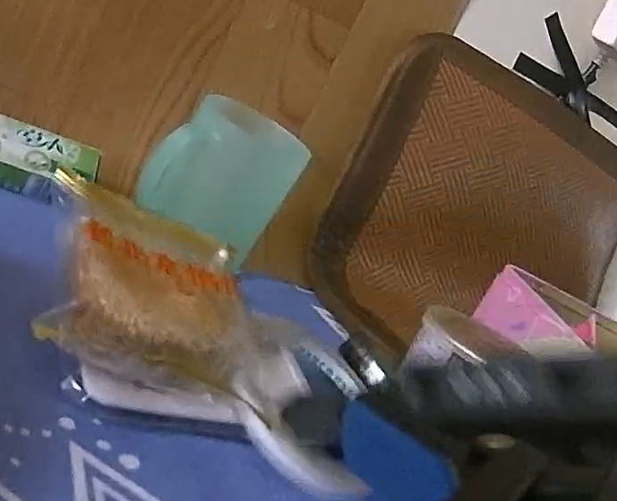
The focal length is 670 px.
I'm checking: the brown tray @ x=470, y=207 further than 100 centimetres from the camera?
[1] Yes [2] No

2

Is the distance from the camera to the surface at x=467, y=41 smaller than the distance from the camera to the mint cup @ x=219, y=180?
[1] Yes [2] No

2

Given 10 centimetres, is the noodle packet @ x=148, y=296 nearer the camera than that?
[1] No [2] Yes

1

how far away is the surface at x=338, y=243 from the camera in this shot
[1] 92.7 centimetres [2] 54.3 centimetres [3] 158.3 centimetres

2

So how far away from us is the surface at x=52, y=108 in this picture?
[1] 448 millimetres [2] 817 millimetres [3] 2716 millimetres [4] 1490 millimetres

1

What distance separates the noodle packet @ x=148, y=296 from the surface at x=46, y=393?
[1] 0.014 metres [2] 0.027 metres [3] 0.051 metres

3

